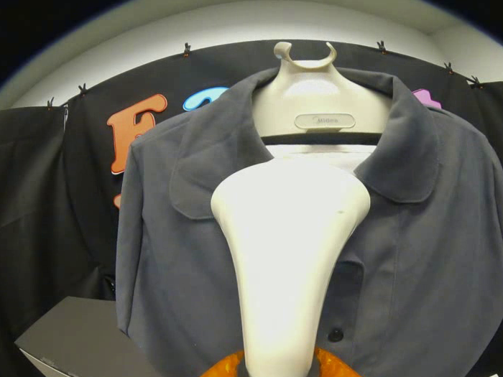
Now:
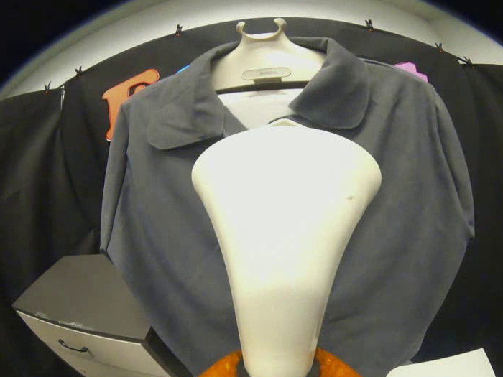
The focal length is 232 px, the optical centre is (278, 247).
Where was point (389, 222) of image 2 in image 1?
[446, 300]
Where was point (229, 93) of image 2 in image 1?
[278, 145]
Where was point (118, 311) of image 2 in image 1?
[136, 374]
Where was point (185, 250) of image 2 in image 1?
[226, 339]
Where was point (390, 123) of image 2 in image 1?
[456, 191]
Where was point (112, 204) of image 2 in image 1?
[128, 279]
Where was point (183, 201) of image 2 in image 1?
[224, 287]
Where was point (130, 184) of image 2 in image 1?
[149, 257]
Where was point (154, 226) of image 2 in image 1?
[185, 311]
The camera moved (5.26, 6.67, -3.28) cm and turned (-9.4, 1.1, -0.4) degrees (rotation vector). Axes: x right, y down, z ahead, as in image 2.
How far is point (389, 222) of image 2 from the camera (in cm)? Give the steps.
Same point in image 1: (446, 300)
Lens distortion: too large to triangulate
Estimated depth ≈ 24.1 cm
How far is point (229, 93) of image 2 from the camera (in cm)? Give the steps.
Same point in image 1: (278, 145)
Lens distortion: too large to triangulate
Estimated depth ≈ 19.5 cm
